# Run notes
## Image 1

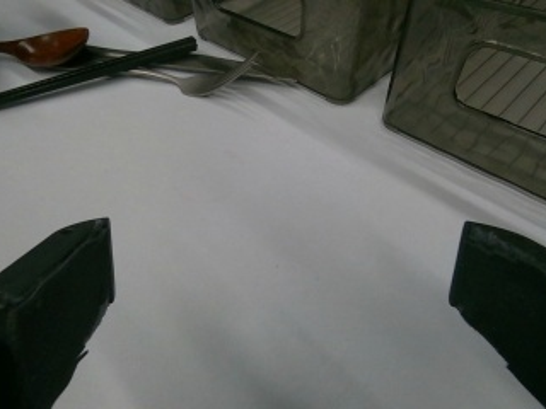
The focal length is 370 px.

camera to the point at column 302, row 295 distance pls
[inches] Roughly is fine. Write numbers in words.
Six inches
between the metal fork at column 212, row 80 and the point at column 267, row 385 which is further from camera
The metal fork at column 212, row 80
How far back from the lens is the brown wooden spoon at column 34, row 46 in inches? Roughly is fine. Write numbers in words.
Ten inches
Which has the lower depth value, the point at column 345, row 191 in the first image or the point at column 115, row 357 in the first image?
The point at column 115, row 357 in the first image
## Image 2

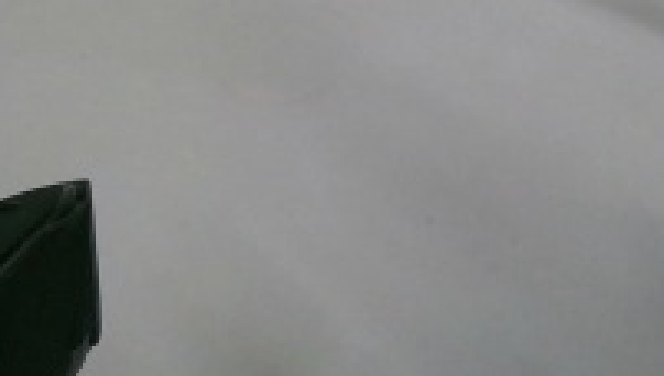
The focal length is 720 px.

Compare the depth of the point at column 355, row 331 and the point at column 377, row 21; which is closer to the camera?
The point at column 355, row 331
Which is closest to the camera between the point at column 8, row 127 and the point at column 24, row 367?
The point at column 24, row 367
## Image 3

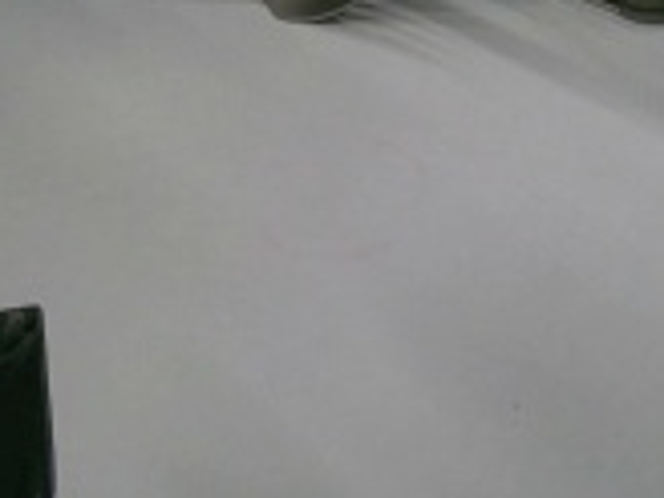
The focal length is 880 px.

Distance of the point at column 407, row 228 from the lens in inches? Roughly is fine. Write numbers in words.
Seven inches
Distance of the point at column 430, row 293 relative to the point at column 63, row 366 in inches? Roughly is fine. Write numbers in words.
Three inches
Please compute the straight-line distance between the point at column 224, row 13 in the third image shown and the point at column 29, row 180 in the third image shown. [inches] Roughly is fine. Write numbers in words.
Three inches
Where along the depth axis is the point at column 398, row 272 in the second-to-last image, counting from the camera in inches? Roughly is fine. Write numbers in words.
Six inches
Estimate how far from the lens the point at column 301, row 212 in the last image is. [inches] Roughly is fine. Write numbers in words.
Eight inches
